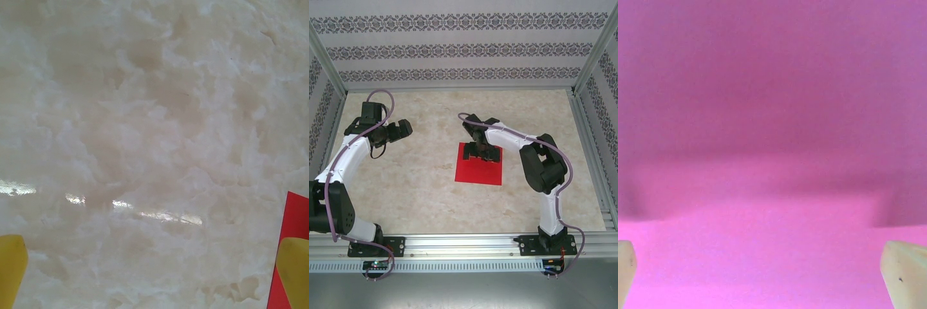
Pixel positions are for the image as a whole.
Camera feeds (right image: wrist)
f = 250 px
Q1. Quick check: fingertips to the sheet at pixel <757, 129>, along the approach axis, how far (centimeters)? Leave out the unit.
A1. 1.7

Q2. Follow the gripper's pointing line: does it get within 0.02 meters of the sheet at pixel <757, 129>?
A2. No.

